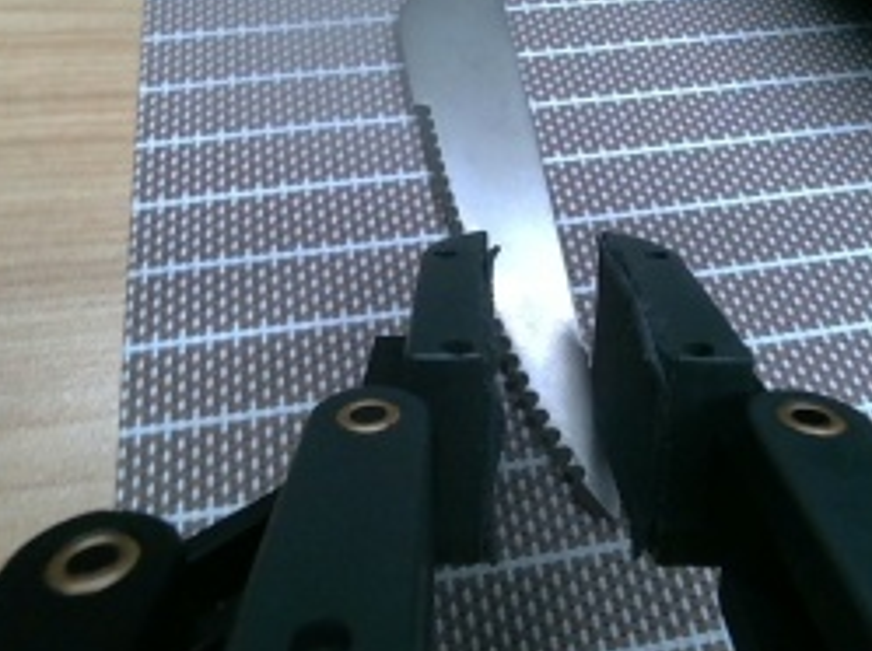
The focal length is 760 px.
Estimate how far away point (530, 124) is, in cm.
13.4
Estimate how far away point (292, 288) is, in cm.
11.7
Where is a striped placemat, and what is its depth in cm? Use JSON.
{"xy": [306, 187], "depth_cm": 12.6}
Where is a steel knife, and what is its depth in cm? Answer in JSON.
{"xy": [481, 99], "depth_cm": 13.6}
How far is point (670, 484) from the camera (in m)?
0.07
